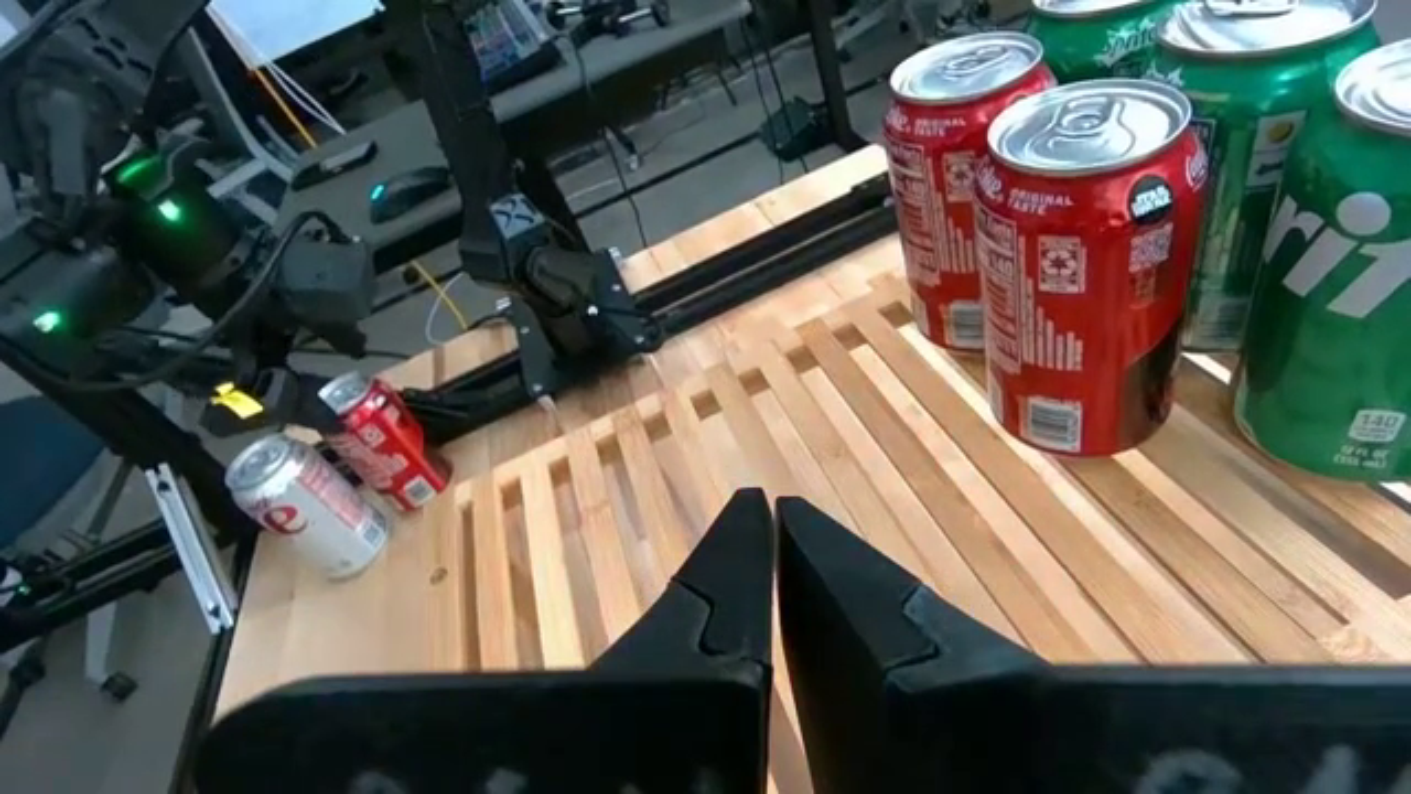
Operator: So how long's the silver can @ (292, 492)?
1) 7.4 cm
2) 13.2 cm
Robot: 2) 13.2 cm
Operator: Of the red-and-white can @ (1090, 175) and the silver can @ (292, 492), which has the smaller depth?
1) the red-and-white can
2) the silver can
Robot: 1) the red-and-white can
Operator: Width of the red can @ (404, 470) please.
1) 13.5 cm
2) 4.1 cm
3) 6.1 cm
4) 9.1 cm
Robot: 3) 6.1 cm
Operator: How far is the red can @ (404, 470) from where the picture was taken?
1) 32.2 cm
2) 60.9 cm
3) 9.0 cm
4) 17.1 cm
Robot: 2) 60.9 cm
